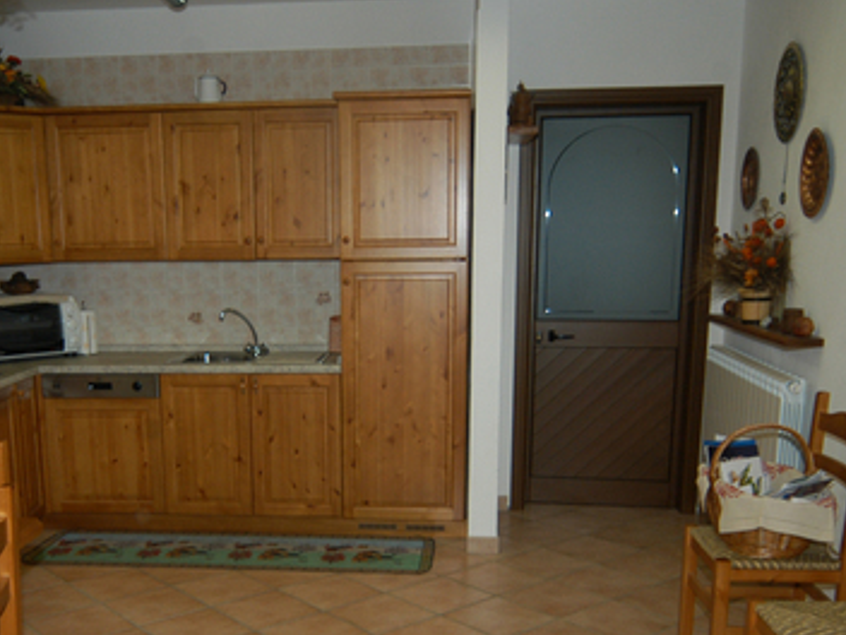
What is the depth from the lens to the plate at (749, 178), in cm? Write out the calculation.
Opposite edges: (751, 146), (748, 209)
Physical size across the view: about 29.3 cm
Apparent size = sqrt((751 - 748)^2 + (209 - 146)^2) = 63 px
Focal length: about 960 px
Distance from the camera = focal length * physical size / apparent size = 960 * 29.3 / 63 = 446.5 cm
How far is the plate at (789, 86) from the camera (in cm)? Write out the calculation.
Opposite edges: (791, 41), (787, 143)
Physical size across the view: about 40.8 cm
Apparent size = sqrt((791 - 787)^2 + (143 - 41)^2) = 102 px
Distance from the camera = focal length * physical size / apparent size = 960 * 40.8 / 102 = 384.0 cm
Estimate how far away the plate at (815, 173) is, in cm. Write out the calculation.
Opposite edges: (818, 127), (813, 219)
Physical size across the view: about 34.7 cm
Apparent size = sqrt((818 - 813)^2 + (219 - 127)^2) = 92 px
Distance from the camera = focal length * physical size / apparent size = 960 * 34.7 / 92 = 362.1 cm
